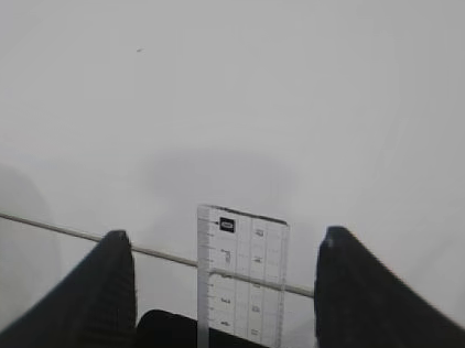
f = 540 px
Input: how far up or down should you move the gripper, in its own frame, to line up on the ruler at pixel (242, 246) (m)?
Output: Down: 0.03 metres.
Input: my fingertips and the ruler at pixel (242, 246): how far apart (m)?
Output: 0.06 metres.
